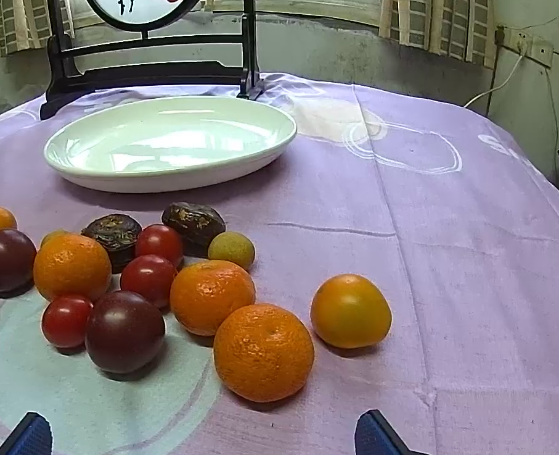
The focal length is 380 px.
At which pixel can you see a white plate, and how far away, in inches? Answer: (168, 174), 11 in
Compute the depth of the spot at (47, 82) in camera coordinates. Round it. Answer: 47 in.
